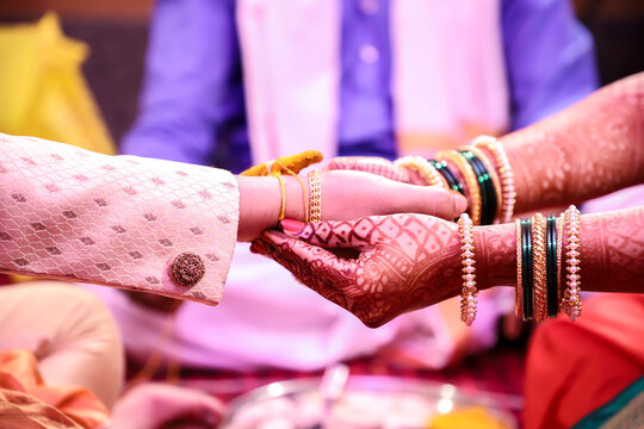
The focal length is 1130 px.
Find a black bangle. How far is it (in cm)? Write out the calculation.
Position in the image: (552, 267)
Opposite edges: (551, 216), (552, 316)
Size in pixels = √((552 - 551)² + (316 - 216)²) = 100 px
Real size ≈ 6.0 cm
Distance from the camera = focal length × real size / size in pixels = 1130 × 6.0 / 100 = 67.8 cm
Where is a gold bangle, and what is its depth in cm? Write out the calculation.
Position in the image: (573, 263)
Opposite edges: (573, 205), (573, 319)
Size in pixels = 319 - 205 = 114 px
Real size ≈ 6.8 cm
Distance from the camera = focal length × real size / size in pixels = 1130 × 6.8 / 114 = 67.4 cm
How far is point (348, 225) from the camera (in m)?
0.684
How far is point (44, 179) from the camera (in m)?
0.646
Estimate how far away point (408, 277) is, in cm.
67.1
